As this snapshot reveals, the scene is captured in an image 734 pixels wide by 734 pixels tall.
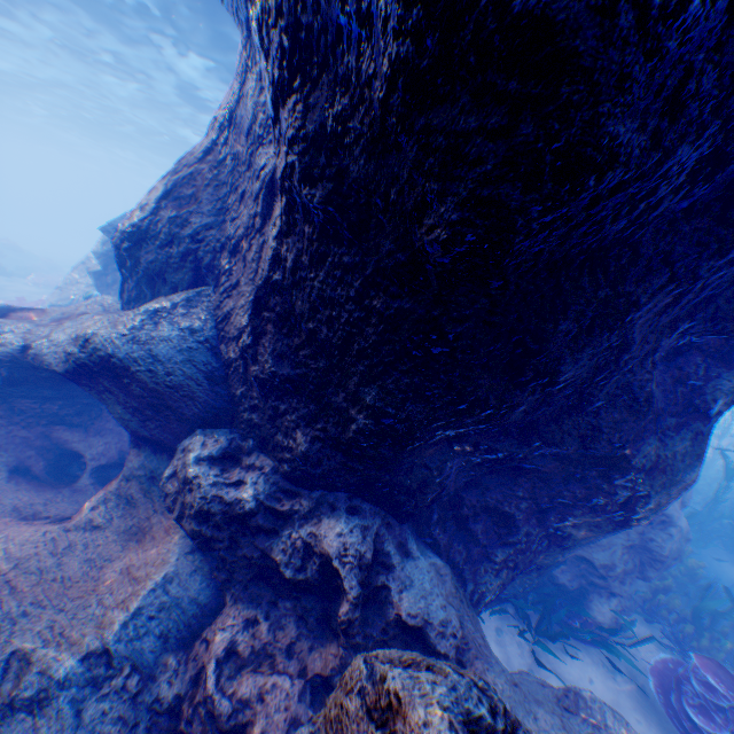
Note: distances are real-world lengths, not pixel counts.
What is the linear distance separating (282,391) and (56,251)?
180ft

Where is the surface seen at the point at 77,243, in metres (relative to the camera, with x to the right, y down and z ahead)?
(-48.58, -20.68, 61.56)

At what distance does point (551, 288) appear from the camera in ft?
7.00

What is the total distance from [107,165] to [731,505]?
75.6 metres

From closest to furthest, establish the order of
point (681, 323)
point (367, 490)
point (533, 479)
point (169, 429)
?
point (681, 323) → point (367, 490) → point (533, 479) → point (169, 429)

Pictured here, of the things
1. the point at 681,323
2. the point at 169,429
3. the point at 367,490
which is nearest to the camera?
the point at 681,323

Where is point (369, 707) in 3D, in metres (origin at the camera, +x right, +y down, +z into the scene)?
(0.01, 1.61, 1.74)

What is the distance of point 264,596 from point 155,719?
1.22 meters

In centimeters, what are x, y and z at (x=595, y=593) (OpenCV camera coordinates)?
(410, 406, 658)

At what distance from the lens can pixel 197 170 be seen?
16.8ft

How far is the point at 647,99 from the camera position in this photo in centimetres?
135

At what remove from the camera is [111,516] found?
4.90m

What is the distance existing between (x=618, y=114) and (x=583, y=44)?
293 millimetres

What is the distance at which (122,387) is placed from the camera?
15.2 ft

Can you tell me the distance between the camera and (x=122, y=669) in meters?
3.32

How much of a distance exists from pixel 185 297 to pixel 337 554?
3.73m

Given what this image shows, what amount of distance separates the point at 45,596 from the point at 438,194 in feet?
17.5

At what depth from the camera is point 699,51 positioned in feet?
4.20

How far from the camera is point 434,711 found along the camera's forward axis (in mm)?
1619

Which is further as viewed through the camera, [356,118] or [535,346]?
[535,346]

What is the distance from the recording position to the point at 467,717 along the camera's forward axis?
1.67 metres

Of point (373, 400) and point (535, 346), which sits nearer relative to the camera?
point (535, 346)

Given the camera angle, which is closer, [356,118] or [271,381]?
[356,118]
